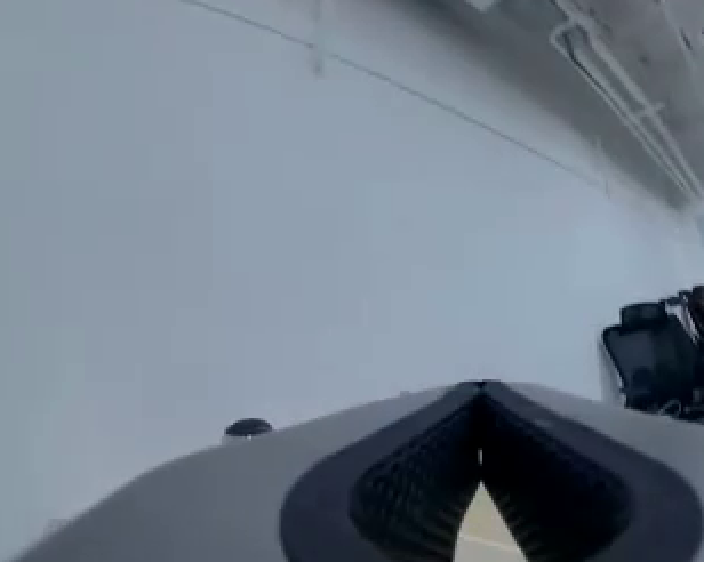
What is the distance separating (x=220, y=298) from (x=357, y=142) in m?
0.675

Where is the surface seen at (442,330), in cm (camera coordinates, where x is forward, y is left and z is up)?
(120.5, -30.9, -18.0)

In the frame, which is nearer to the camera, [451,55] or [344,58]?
[344,58]

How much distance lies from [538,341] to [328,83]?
1.423 metres

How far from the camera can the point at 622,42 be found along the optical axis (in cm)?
214.1

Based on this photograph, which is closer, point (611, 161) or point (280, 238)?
point (280, 238)

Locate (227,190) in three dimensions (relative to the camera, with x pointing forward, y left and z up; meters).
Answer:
(0.937, 0.341, 0.230)

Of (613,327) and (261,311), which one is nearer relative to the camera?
(261,311)

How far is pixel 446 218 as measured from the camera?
1314 millimetres

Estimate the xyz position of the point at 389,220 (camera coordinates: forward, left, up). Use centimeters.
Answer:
(117.8, -12.4, 20.6)

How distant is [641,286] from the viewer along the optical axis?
2302mm

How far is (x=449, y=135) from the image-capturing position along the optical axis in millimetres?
1410

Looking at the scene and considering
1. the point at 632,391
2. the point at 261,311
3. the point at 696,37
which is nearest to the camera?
the point at 261,311

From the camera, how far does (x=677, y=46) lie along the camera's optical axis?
1969 mm

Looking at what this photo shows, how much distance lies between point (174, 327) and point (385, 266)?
0.622m

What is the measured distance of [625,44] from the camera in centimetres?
216.2

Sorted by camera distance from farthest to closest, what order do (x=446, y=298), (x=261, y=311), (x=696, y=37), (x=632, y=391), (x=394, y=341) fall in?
(x=696, y=37) > (x=632, y=391) > (x=446, y=298) > (x=394, y=341) > (x=261, y=311)

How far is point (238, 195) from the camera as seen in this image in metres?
0.950

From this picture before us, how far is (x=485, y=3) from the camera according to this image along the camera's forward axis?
4.656 feet

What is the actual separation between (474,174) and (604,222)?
1.531 meters

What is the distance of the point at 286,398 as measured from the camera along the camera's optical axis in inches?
36.60

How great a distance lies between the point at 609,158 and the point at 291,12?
3.042 meters

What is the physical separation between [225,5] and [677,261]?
521.7cm
